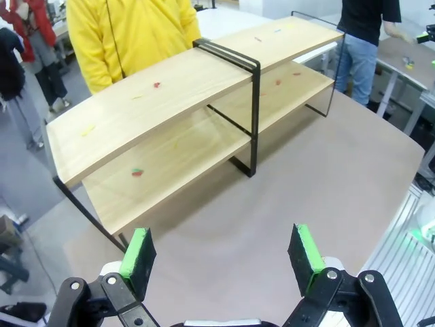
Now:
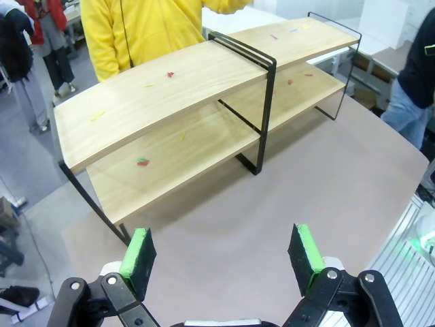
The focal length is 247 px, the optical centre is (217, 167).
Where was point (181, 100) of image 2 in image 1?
[169, 109]
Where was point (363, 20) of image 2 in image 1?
hidden
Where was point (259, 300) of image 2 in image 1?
[261, 300]
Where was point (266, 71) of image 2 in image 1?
[250, 74]
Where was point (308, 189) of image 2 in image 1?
[304, 187]
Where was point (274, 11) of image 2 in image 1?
[261, 13]
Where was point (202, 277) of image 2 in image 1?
[203, 282]
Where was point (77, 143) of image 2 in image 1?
[71, 158]
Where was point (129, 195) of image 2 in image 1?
[126, 205]
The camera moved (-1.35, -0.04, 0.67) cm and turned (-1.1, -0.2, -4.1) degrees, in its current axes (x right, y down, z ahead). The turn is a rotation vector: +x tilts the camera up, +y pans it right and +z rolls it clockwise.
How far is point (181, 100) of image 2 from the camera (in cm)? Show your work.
Match in image 1: (169, 109)
Lens distortion: small
With the camera's turn undone = (169, 109) rotated by (1.1, 0.2, 4.1) degrees = (174, 101)
Parallax in x = 174 - 181 = -7 px, too small to triangulate
Depth: about 40.4 cm
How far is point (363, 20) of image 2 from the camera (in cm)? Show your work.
Match in image 1: hidden, so can't triangulate
Depth: about 159.4 cm
